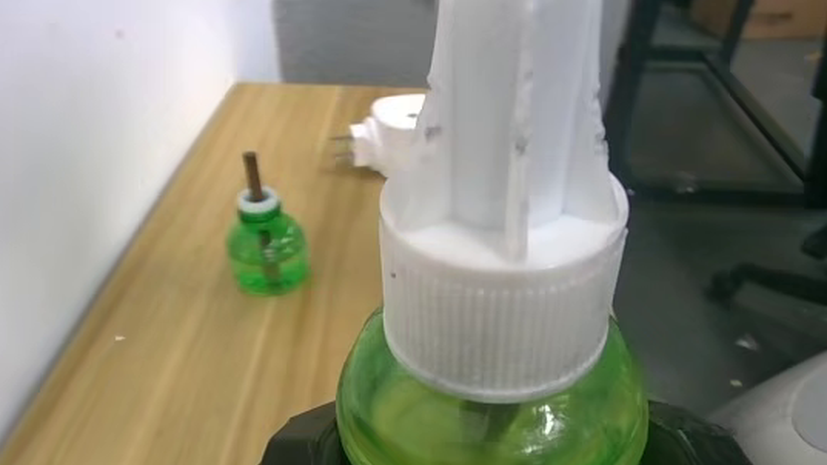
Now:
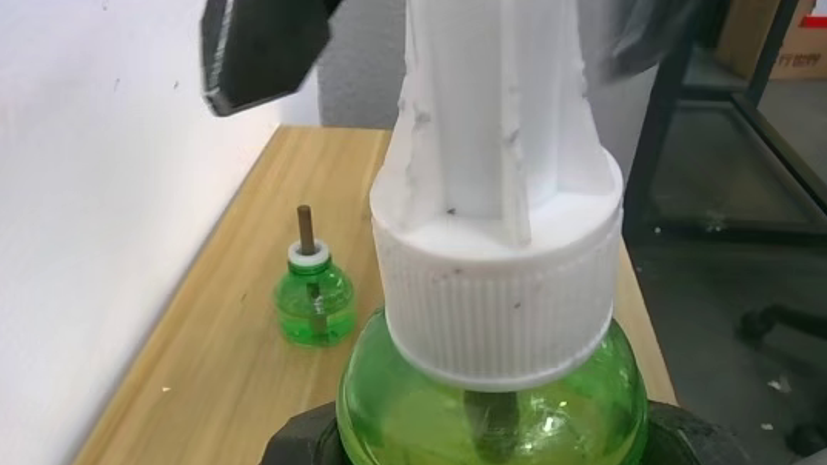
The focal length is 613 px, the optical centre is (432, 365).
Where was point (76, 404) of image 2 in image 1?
[29, 352]
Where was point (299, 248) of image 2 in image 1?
[248, 196]
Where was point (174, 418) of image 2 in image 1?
[128, 364]
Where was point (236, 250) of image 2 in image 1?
[191, 204]
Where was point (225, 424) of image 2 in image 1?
[178, 369]
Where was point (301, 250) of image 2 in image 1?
[249, 197]
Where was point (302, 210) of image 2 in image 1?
[249, 156]
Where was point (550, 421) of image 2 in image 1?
moved
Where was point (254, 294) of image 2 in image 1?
[209, 247]
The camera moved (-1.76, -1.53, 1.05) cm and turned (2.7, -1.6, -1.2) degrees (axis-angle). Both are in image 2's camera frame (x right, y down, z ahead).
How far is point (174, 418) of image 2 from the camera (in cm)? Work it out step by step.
Match in image 1: (128, 364)
Lens distortion: small
With the camera's turn undone = (128, 364) rotated by (-2.7, 1.6, 1.2) degrees = (149, 387)
Parallax in y = 387 - 418 = -31 px
Pixels from centre = 387 - 365 = 22 px
Depth = (focal length × move down - pixels from centre × move ahead) / parallax = (613 × (-1.53) - 22 × 1.05) / (-31) = (-937.89 - 23.1) / (-31) = -960.99 / (-31) = 31.0 cm
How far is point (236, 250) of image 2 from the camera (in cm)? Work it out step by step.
Match in image 1: (191, 204)
Lens distortion: small
With the camera's turn undone = (191, 204) rotated by (-2.7, 1.6, 1.2) degrees = (216, 231)
Parallax in x = 216 - 236 = -20 px
Pixels from centre = 216 - 432 = -216 px
Depth = (focal length × move right - pixels from centre × move ahead) / parallax = (613 × (-1.76) - (-216) × 1.05) / (-20) = (-1078.88 - (-226.8)) / (-20) = -852.08 / (-20) = 42.6 cm
